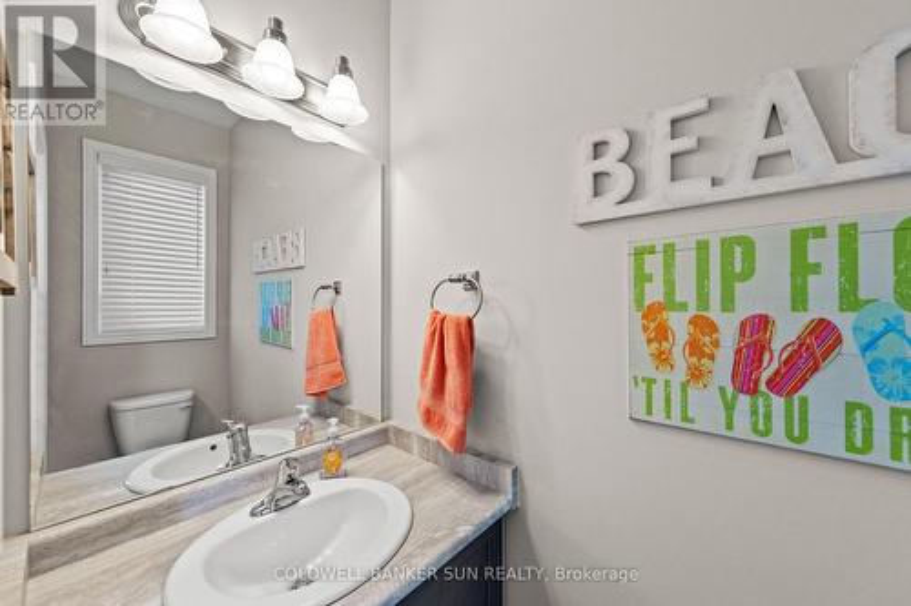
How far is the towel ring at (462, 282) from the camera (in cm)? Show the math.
Edges: (429, 295), (483, 295)
True span ≈ 16.7 cm
Span in pixels = 483 - 429 = 54 px
Focal length ≈ 400 px
Distance from the camera = focal length · true span / span in pixels = 400 · 16.7 / 54 = 123.7 cm
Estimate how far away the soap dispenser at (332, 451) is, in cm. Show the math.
Edges: (334, 417), (331, 478)
True span ≈ 18.7 cm
Span in pixels = √((334 - 331)² + (478 - 417)²) = 61 px
Distance from the camera = focal length · true span / span in pixels = 400 · 18.7 / 61 = 122.6 cm
